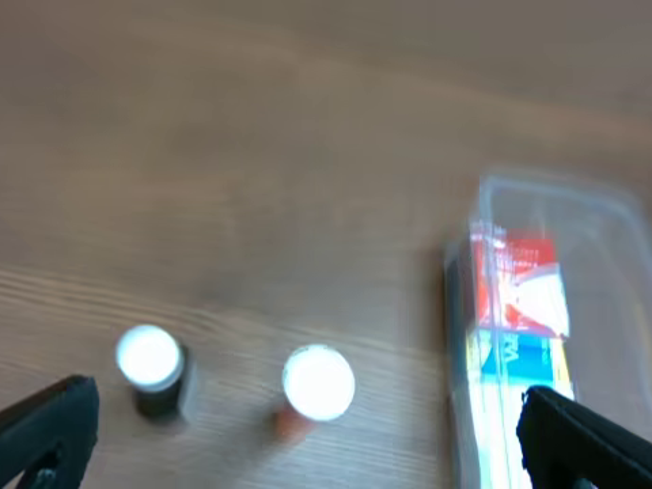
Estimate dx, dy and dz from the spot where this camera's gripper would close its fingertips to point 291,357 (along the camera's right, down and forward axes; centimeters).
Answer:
(-2.3, 5.8, 26.1)

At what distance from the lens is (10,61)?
463 mm

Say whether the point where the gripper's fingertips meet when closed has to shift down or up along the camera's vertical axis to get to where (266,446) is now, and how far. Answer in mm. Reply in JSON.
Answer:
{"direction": "down", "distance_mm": 114}

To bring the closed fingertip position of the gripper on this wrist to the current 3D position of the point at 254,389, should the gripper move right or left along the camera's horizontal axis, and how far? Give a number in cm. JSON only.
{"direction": "left", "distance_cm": 5.0}

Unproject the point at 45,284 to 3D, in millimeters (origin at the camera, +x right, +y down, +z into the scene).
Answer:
(-231, 33, 351)

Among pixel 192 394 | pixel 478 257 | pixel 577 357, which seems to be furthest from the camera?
pixel 577 357

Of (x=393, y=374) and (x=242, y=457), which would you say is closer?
(x=242, y=457)

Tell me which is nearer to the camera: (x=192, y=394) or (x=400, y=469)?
(x=192, y=394)

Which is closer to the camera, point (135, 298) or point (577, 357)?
point (135, 298)

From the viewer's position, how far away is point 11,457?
0.218 ft

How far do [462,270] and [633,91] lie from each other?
449 millimetres

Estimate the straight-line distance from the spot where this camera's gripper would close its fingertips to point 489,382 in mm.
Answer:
274

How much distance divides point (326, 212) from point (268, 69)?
8.20 inches

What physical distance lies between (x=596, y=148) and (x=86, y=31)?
623 millimetres

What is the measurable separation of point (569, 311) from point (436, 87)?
303 mm

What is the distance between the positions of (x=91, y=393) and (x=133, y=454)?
0.255m

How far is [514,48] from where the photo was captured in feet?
2.015

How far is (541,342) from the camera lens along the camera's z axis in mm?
356

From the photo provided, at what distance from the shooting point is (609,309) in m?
0.428

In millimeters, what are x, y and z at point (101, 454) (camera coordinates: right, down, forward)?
(-157, 147, 299)

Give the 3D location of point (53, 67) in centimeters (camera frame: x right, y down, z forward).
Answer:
(-30.0, -19.5, 46.9)

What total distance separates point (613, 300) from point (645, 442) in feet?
1.407

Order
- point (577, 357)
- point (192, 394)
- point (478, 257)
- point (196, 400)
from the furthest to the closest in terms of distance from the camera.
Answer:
1. point (577, 357)
2. point (478, 257)
3. point (196, 400)
4. point (192, 394)

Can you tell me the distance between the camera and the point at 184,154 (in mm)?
439

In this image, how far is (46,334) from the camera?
33.2cm

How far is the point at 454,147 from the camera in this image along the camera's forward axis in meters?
0.503

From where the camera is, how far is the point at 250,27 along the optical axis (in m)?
0.552
